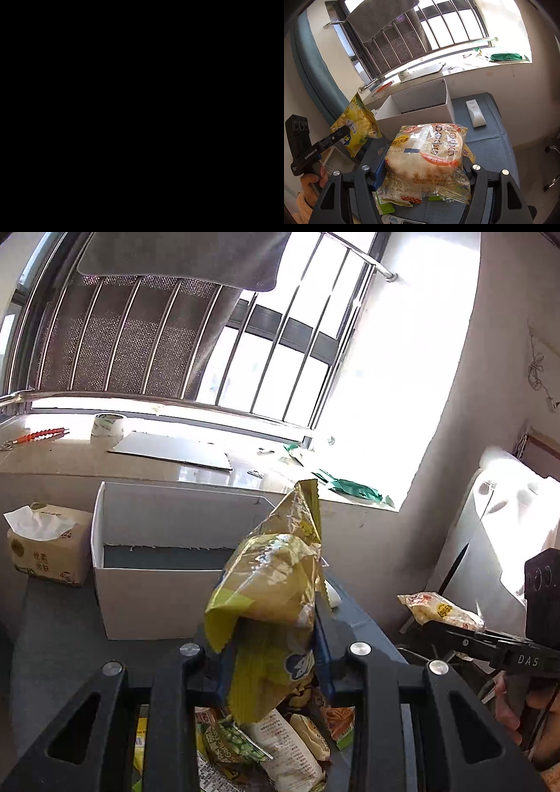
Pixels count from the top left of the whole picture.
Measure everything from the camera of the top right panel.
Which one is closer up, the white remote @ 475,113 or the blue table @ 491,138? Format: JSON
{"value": "blue table"}
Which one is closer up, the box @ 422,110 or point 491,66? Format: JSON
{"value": "box @ 422,110"}
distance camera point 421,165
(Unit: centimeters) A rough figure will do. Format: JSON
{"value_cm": 7}
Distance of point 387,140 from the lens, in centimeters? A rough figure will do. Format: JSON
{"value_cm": 46}
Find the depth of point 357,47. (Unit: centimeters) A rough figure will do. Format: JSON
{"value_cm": 82}
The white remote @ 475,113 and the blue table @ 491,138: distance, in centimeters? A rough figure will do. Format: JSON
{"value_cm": 10}
